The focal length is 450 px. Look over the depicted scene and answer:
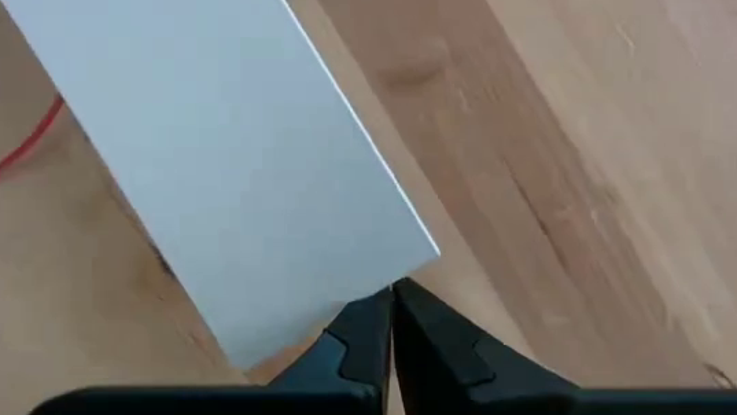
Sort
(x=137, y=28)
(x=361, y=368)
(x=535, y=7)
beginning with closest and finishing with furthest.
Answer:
(x=361, y=368) < (x=137, y=28) < (x=535, y=7)

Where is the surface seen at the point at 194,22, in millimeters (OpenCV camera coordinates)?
(-37, -39, 92)

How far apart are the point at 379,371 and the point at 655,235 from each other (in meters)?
0.13

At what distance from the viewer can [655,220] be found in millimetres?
146

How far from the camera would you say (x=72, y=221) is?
150 mm

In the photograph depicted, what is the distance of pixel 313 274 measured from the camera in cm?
9.5

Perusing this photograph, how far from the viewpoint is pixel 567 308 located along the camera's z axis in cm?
14.8

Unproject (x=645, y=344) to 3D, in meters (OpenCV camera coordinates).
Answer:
(0.091, 0.045, 0.148)

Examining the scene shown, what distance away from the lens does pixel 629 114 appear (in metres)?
0.14

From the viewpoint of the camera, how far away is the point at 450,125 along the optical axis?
0.479 ft

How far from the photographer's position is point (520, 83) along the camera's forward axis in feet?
0.48

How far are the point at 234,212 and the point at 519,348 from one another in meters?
0.11

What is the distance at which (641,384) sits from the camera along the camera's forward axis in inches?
5.85

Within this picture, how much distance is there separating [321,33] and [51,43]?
78 millimetres

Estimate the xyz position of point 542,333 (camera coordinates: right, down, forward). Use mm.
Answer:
(58, 42, 148)

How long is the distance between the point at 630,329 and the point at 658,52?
0.291 ft

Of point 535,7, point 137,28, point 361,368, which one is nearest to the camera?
point 361,368

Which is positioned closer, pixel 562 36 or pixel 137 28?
pixel 137 28

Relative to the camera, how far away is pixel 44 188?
0.15m

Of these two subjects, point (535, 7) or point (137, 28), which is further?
point (535, 7)

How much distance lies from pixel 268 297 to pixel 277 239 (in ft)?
0.04

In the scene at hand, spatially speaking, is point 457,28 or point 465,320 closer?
point 465,320

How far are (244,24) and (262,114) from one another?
0.063ft
